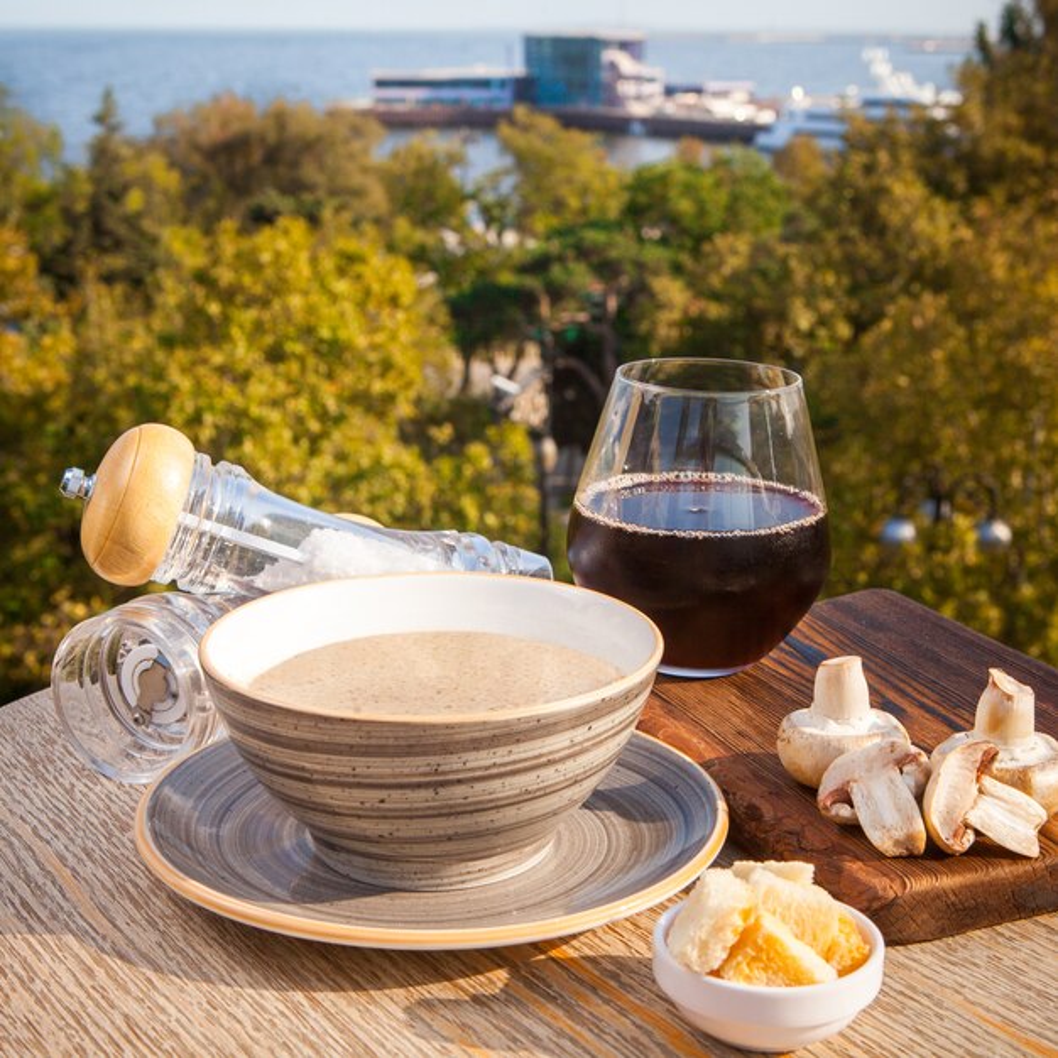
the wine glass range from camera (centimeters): 90
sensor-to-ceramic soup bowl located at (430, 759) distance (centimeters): 69
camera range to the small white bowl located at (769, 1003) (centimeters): 65
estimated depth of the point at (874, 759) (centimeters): 77
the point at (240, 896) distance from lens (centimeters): 72
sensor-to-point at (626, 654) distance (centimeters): 75
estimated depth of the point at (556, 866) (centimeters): 75
